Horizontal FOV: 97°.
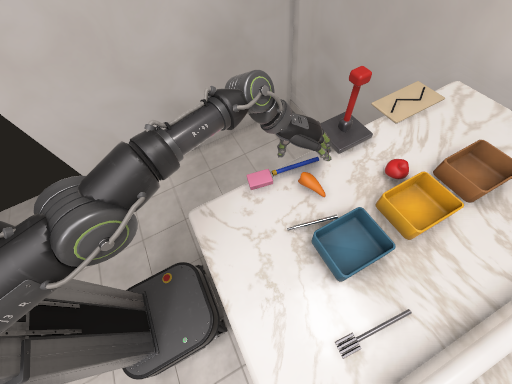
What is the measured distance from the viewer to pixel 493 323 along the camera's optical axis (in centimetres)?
35.9

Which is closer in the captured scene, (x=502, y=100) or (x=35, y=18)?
(x=502, y=100)

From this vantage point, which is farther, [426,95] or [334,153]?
[426,95]

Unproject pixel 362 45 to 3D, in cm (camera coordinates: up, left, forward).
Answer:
(68.8, -50.1, 106.7)

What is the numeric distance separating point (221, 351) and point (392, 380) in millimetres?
1015

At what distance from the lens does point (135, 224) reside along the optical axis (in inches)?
11.96

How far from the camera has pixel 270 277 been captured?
46.1 cm

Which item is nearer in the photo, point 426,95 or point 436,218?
point 436,218

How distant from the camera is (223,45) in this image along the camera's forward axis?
53.28 inches

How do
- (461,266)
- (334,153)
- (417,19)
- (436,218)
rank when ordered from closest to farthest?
(461,266), (436,218), (334,153), (417,19)

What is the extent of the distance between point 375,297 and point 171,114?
1542 millimetres

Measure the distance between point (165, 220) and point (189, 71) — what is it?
970 millimetres

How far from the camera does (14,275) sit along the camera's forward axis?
9.21 inches

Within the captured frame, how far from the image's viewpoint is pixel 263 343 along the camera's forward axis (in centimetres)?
40.6

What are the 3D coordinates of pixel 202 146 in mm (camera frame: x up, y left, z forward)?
(376, 442, 1875)

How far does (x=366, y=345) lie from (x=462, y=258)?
0.257 m

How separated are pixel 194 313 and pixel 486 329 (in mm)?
988

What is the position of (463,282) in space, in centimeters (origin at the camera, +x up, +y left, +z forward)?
(-16.8, -38.5, 42.1)

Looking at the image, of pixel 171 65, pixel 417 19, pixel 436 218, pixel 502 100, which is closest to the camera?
pixel 436 218

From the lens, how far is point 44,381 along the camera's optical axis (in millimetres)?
543

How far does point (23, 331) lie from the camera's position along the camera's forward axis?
0.511 m

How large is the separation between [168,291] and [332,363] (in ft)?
3.002

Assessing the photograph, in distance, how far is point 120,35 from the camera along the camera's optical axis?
109.9 centimetres
